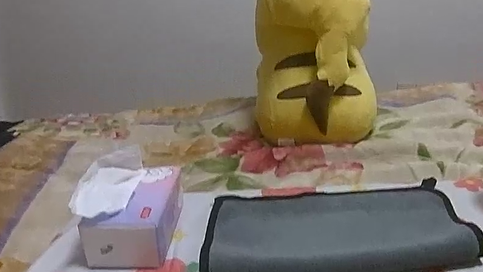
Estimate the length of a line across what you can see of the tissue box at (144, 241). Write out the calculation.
Actual span ≈ 7.3 cm
Edges: (127, 204), (156, 266)
Apparent span = √((156 − 127)² + (266 − 204)²) = 68 px
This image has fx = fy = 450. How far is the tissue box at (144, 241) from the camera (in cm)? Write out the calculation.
Distance = focal length × actual span / apparent span = 450 × 7.3 / 68 = 48.3 cm
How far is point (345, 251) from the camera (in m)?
0.459
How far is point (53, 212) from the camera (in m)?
0.614
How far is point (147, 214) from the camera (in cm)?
46.3
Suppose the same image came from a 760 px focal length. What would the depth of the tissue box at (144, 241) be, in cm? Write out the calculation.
Distance = focal length × actual span / apparent span = 760 × 7.3 / 68 = 81.6 cm
